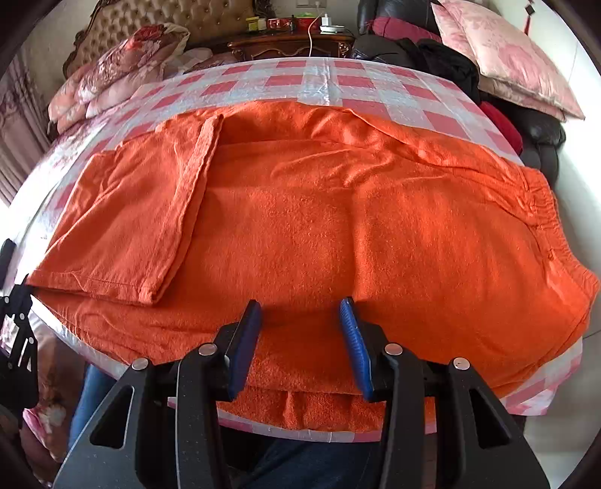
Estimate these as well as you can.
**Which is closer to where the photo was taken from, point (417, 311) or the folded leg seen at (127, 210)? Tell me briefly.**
Point (417, 311) is in front.

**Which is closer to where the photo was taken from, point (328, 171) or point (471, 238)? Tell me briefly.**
Point (471, 238) is in front.

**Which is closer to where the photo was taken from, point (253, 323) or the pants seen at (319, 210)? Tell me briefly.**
Point (253, 323) is in front.

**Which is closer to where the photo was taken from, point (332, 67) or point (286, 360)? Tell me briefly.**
Point (286, 360) is in front.

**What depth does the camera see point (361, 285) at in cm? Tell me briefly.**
Close to 11.5cm.

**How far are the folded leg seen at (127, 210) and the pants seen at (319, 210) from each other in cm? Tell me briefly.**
The distance is about 15.8cm.

